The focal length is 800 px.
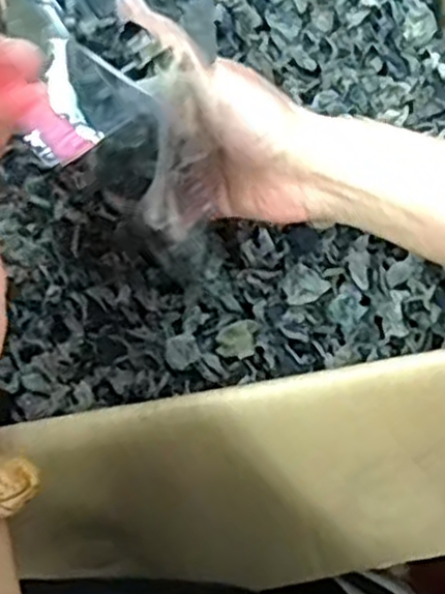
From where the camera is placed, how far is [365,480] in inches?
15.63

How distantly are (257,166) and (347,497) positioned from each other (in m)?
0.175

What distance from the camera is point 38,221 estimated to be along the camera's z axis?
0.469 meters

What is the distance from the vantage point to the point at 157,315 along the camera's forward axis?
1.473 ft

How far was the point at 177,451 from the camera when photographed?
374 millimetres

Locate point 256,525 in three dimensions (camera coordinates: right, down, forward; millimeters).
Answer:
(18, 117, 420)

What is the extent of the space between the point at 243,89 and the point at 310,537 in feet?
0.785

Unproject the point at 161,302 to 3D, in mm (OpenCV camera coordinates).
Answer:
(-33, 3, 450)

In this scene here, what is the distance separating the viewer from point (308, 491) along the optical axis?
400mm

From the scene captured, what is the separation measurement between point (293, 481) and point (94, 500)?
9.5 centimetres

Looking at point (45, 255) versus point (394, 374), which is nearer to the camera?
point (394, 374)

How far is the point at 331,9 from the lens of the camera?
1.550 feet

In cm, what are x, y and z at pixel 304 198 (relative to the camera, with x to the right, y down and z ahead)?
(3.7, -4.5, 35.6)

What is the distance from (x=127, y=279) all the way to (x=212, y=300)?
0.051 metres

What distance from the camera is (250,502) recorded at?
404mm

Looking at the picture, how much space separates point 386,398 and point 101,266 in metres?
0.186

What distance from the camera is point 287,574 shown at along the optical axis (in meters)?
0.460

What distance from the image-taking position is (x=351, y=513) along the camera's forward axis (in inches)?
16.43

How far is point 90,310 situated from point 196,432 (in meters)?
0.115

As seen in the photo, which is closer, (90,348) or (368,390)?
(368,390)
